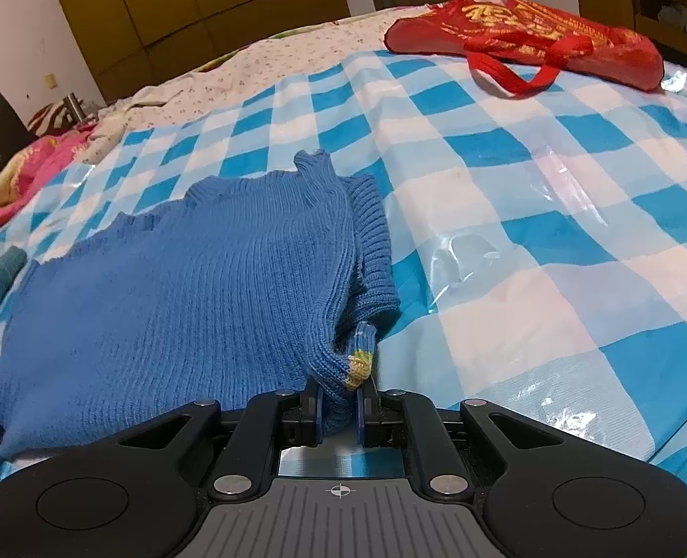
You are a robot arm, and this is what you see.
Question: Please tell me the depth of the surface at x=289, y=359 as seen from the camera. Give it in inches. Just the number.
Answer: 5.7

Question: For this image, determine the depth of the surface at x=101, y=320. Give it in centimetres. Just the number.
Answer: 21.1

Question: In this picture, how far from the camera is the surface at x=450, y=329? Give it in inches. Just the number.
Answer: 6.1

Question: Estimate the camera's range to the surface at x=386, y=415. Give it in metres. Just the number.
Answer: 0.094

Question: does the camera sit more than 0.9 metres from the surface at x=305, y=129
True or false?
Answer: False

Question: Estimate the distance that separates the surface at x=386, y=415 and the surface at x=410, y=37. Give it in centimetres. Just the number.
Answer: 54.0

